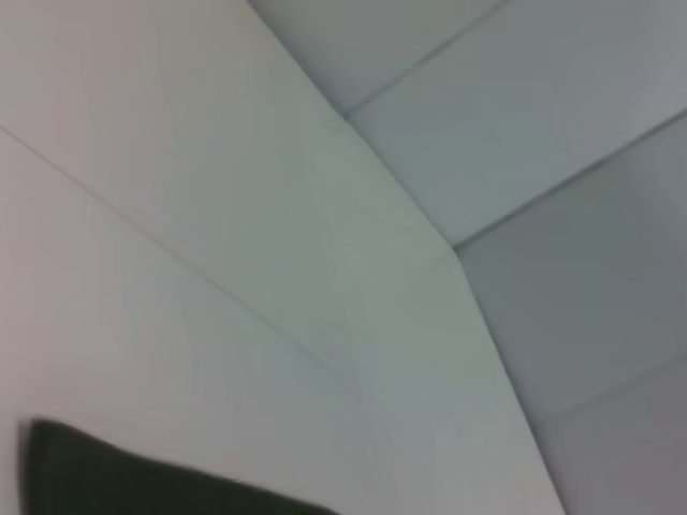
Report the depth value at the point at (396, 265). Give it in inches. Around 33.4 inches.
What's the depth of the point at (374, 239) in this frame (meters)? Around 0.818 meters.
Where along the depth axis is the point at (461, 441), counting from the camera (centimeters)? Around 69.4 centimeters.
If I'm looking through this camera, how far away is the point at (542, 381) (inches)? Around 42.1 inches.
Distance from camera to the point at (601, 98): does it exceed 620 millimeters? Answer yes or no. Yes.
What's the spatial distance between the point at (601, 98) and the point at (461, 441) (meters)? Around 0.683 meters.
